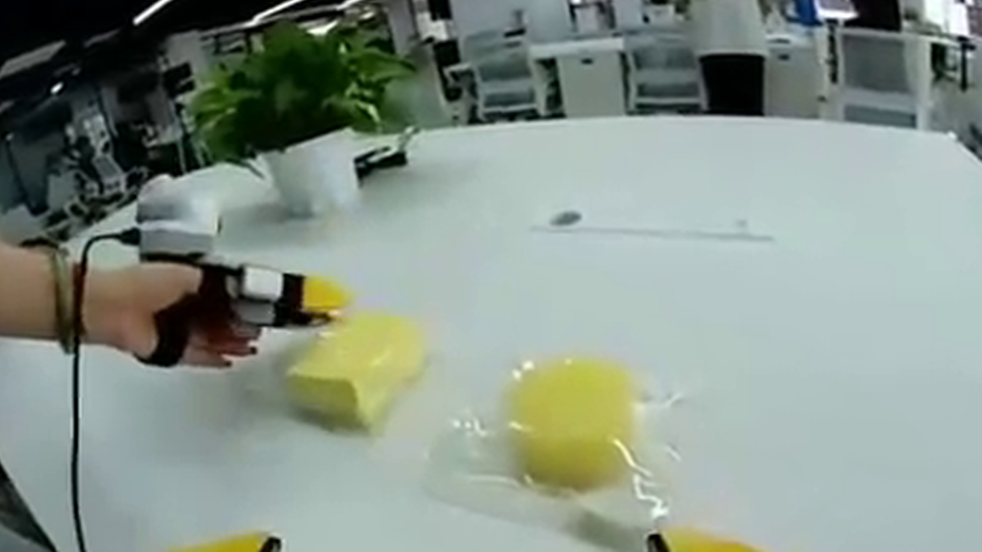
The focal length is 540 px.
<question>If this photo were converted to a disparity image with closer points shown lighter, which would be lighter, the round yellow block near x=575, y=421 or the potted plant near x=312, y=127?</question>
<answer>The round yellow block</answer>
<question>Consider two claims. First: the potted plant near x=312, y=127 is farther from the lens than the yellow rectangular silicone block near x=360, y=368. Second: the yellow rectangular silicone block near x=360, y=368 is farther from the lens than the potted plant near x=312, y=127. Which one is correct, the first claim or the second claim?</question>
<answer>The first claim</answer>
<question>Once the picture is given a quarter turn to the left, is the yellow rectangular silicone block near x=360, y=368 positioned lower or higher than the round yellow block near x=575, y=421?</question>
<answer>Lower</answer>
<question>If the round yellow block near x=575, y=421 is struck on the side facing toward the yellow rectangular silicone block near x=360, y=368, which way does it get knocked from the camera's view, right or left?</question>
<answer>Right</answer>
